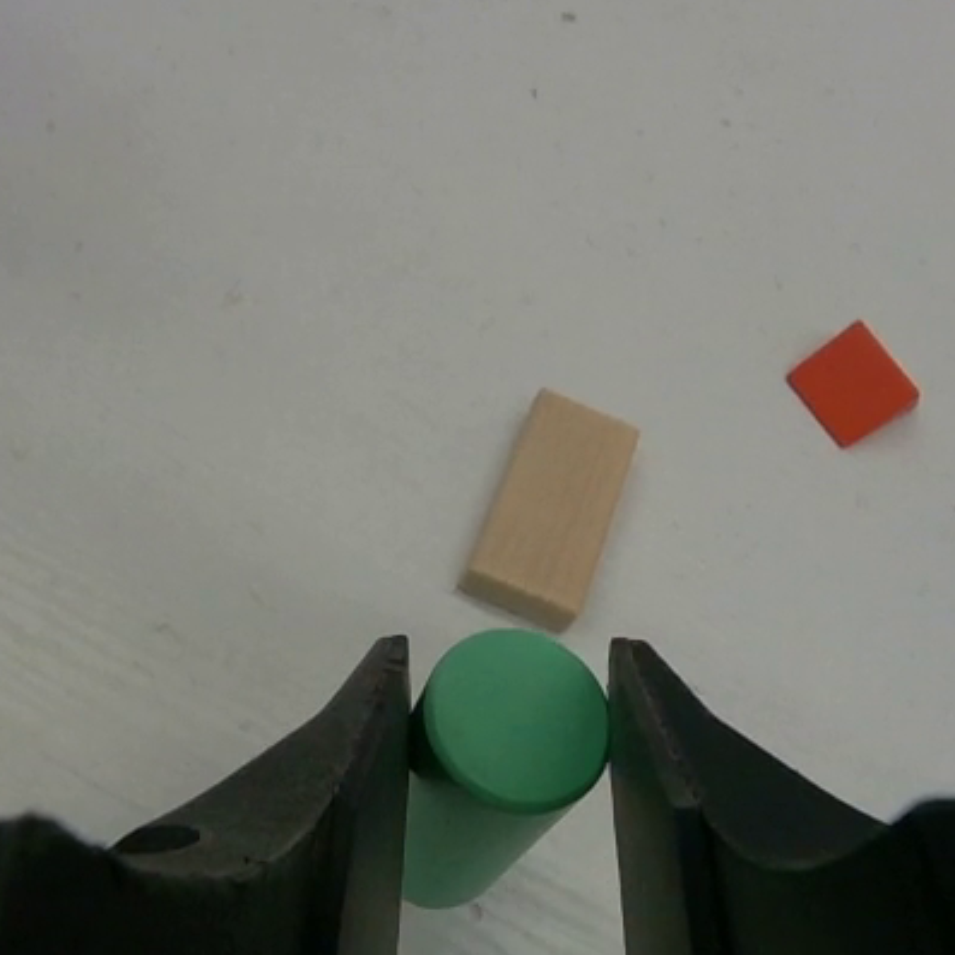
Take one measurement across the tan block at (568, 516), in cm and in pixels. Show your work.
Actual span ≈ 3.0 cm
Edge pixels: (497, 488), (609, 533)
Span in the image = sqrt((609 - 497)^2 + (533 - 488)^2) = 121 px
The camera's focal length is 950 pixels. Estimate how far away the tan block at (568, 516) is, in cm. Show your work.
Depth = focal length * actual span / span in the image = 950 * 3.0 / 121 = 23.6 cm
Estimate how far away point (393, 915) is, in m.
0.116
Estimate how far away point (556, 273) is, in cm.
29.4
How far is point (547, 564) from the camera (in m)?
0.231
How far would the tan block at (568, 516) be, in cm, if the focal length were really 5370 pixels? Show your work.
Depth = focal length * actual span / span in the image = 5370 * 3.0 / 121 = 133.1 cm
